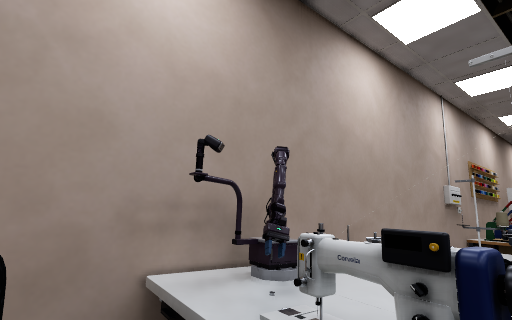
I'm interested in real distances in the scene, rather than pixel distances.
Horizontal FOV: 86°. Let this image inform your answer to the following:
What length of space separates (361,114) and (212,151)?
1582 millimetres

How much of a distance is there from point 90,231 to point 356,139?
6.780ft

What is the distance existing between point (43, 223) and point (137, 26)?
99.5 cm

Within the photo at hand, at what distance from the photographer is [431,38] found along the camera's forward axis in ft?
8.475

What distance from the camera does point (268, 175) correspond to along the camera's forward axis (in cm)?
177.4

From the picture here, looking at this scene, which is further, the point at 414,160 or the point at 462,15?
the point at 414,160

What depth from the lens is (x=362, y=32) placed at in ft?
8.333

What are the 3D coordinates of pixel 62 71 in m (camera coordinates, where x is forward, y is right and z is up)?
(1.174, -0.819, 0.375)

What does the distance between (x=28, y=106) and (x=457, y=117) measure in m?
4.848

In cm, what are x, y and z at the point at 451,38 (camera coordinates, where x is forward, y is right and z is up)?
(257.1, 181.2, 112.6)

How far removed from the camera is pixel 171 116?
1437mm

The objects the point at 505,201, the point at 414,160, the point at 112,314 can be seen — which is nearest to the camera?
the point at 112,314

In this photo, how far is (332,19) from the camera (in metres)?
2.391

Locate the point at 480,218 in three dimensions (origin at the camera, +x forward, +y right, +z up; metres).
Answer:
(4.071, 3.295, -0.859)

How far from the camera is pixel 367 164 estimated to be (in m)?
2.471

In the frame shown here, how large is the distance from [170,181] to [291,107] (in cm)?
102.4

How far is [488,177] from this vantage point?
14.798 ft

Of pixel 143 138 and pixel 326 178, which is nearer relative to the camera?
pixel 143 138

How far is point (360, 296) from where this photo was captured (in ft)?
3.495

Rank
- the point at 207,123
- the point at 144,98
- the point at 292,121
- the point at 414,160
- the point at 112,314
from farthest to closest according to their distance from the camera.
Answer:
the point at 414,160 > the point at 292,121 > the point at 207,123 > the point at 144,98 > the point at 112,314

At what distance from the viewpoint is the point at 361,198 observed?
7.709ft

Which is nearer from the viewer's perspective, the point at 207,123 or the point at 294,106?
the point at 207,123

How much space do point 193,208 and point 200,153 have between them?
442 millimetres
